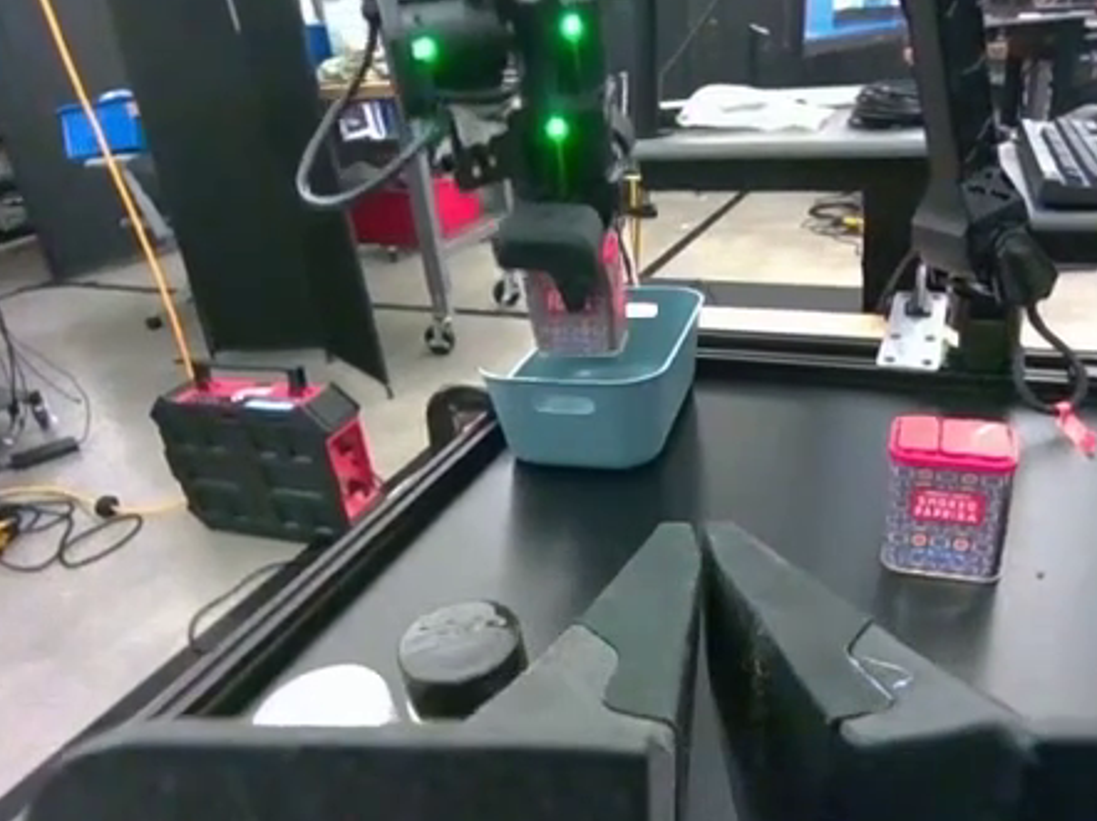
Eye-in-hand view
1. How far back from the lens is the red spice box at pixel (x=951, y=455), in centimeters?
About 42.3 cm.
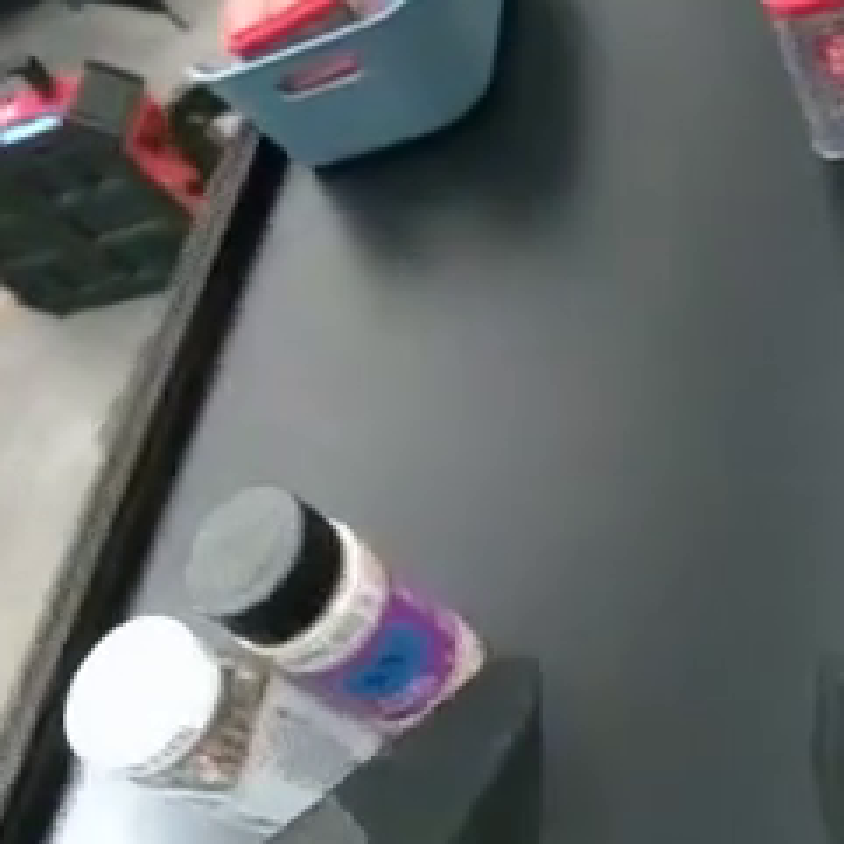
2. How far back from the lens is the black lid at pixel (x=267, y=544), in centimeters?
About 32.1 cm.
